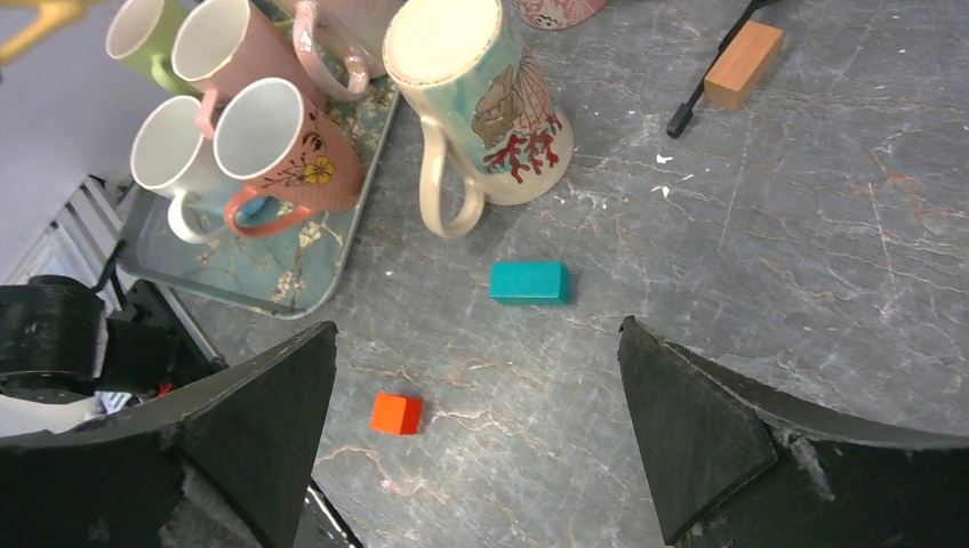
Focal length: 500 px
**Question:** Turn the image a quarter turn counterclockwise. Which of the orange block at pixel (394, 419) or the mug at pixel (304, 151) would then be further right?
**Answer:** the orange block

**Question:** If the arm carries something sideways from the mug to the teal block at pixel (526, 282), which direction does it move across the picture, left or right?
**Answer:** right

**Question:** Which direction, right or left as seen in the image, should the mug be nudged to get it farther from the teal block at pixel (526, 282)?
**Answer:** left

